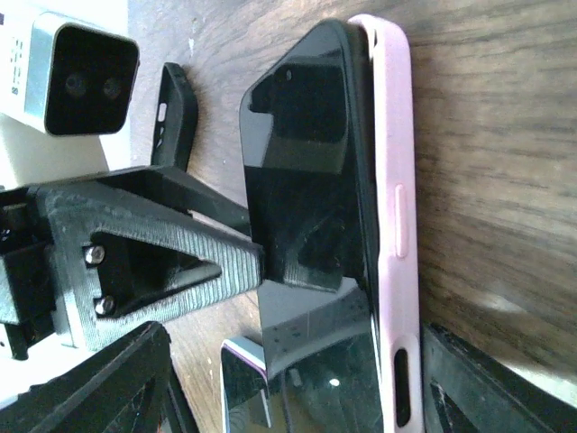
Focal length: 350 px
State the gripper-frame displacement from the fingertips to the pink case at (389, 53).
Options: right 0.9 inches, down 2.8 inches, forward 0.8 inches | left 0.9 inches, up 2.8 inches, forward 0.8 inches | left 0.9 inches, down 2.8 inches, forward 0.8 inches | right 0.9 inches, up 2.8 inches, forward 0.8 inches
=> right 0.9 inches, up 2.8 inches, forward 0.8 inches
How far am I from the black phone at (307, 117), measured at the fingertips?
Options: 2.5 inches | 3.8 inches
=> 2.5 inches
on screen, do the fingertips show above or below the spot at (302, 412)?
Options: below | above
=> above
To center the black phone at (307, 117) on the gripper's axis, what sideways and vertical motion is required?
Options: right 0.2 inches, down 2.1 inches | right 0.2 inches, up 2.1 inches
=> right 0.2 inches, up 2.1 inches
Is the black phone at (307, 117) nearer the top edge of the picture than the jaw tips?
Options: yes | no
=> yes
